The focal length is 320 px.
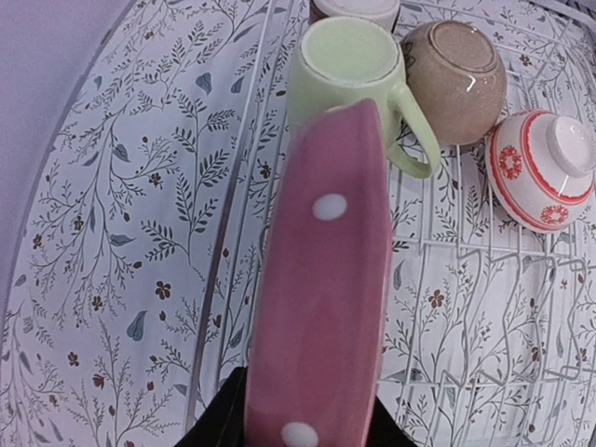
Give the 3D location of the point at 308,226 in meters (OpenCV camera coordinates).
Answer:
(0.003, 0.002, 0.074)

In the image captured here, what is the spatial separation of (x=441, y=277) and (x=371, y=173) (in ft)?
0.675

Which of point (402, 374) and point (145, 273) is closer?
point (402, 374)

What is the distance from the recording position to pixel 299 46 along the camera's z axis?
0.157 meters

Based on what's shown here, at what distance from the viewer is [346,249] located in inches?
2.69

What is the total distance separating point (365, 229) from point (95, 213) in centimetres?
31.5

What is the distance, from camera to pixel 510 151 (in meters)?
0.203

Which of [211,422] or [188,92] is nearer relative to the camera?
[211,422]

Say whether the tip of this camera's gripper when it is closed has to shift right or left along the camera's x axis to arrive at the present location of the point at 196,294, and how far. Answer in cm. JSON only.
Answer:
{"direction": "left", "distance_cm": 8.5}

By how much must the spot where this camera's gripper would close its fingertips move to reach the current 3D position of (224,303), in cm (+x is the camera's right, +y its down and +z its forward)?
(-5.9, 1.8, 16.2)

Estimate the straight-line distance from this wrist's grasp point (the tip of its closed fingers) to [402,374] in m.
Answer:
0.176

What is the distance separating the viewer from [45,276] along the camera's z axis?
280 millimetres

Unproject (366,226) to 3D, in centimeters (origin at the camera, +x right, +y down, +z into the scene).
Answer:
(1.6, 0.2, 6.9)

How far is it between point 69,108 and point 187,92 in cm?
18.7

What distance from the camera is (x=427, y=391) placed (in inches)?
8.70

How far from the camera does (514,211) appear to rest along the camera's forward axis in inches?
8.37

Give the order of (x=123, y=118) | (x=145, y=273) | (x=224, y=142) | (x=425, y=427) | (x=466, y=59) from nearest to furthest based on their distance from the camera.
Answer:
(x=466, y=59) → (x=425, y=427) → (x=145, y=273) → (x=224, y=142) → (x=123, y=118)

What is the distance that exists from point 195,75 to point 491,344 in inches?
15.62

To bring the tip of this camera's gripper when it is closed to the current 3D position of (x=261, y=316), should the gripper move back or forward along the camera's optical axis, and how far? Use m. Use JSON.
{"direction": "back", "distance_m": 0.021}

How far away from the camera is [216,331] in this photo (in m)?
0.250

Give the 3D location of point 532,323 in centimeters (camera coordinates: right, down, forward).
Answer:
(21.5, 9.5, 22.2)

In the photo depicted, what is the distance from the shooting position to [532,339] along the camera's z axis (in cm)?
21.8

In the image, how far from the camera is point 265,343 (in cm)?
6.9

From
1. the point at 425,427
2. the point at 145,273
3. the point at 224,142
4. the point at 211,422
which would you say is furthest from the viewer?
the point at 224,142

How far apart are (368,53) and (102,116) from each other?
0.319 m

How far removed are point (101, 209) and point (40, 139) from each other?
0.559 ft

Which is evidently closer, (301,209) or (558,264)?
(301,209)
